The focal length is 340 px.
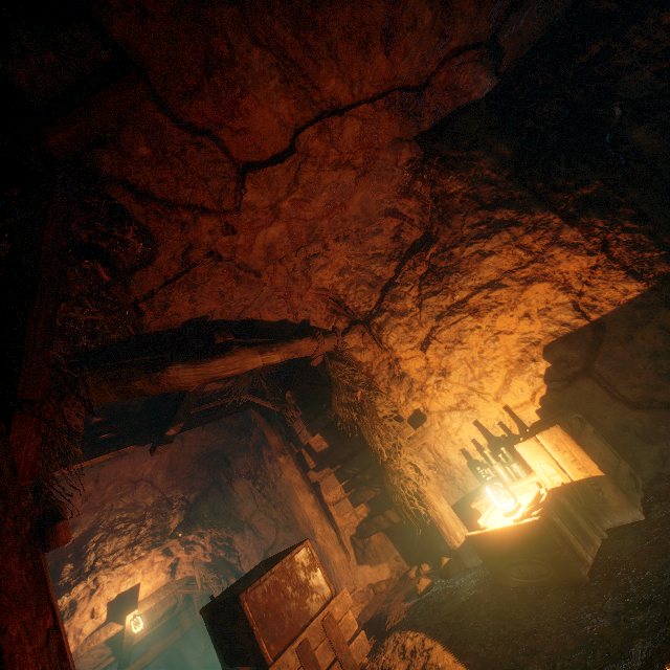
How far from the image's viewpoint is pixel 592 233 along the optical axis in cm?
364

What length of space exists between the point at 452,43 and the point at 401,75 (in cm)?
57

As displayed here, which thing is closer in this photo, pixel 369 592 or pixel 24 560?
pixel 24 560

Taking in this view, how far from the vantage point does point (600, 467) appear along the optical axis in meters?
3.40

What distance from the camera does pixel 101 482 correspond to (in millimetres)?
6406

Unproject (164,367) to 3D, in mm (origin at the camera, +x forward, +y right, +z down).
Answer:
(3494, -1774, 344)

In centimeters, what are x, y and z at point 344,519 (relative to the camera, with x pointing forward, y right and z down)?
(657, 19, 362)

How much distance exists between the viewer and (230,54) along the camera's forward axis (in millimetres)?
2227

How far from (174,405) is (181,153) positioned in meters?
3.79

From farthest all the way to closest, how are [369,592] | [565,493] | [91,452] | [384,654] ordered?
[369,592], [91,452], [384,654], [565,493]

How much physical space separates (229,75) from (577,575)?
4.94 metres

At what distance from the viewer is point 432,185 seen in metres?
4.28

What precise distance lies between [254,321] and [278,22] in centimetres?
353

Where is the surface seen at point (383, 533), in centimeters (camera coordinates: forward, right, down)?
(614, 89, 364)

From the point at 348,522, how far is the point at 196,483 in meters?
4.06

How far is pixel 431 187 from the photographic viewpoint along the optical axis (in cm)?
431

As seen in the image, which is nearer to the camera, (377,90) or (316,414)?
(377,90)

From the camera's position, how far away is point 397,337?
516 centimetres

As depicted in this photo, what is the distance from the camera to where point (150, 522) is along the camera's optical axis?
8.02 metres

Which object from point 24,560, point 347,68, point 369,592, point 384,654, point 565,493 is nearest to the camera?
point 24,560

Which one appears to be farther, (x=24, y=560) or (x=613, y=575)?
(x=613, y=575)

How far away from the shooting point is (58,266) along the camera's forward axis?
1.73 m

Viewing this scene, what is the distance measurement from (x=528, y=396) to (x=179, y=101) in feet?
16.3
